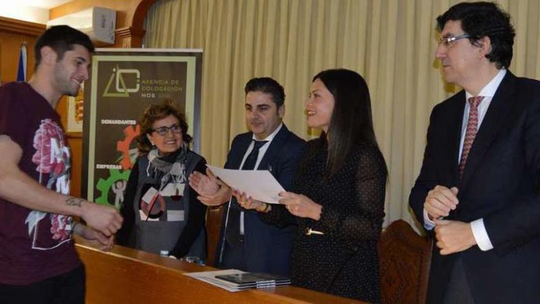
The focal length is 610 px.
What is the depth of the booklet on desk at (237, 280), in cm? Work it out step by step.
Edge pixels: (191, 277), (288, 278)
Actual size ≈ 32.0 cm
Apparent size = √((288 − 191)² + (278 − 277)²) = 97 px
Depth = focal length × actual size ÷ apparent size = 610 × 32.0 ÷ 97 = 201.2 cm
